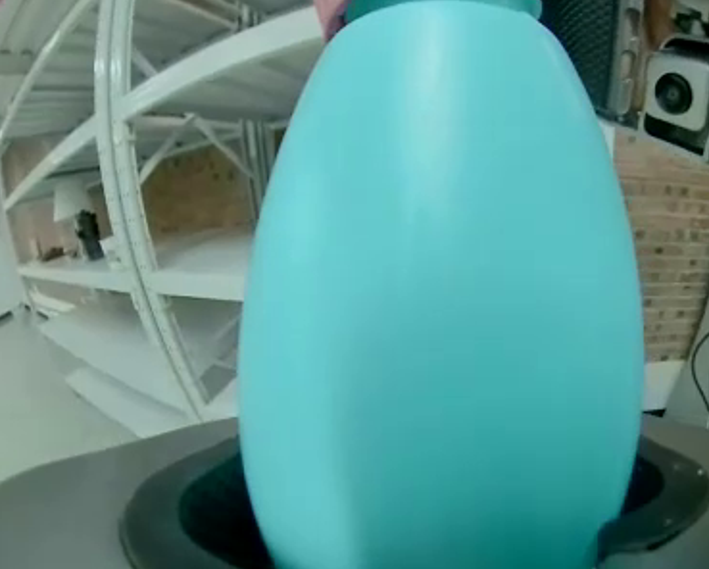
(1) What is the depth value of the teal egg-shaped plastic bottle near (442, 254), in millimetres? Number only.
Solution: 47
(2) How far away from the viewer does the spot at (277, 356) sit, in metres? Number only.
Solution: 0.062
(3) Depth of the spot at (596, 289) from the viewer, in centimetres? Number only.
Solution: 4.3
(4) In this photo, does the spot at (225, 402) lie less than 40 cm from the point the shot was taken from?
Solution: Nope
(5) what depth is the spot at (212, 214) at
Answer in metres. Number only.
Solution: 1.413
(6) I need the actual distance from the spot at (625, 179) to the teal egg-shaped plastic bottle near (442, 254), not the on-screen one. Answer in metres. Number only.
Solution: 1.166
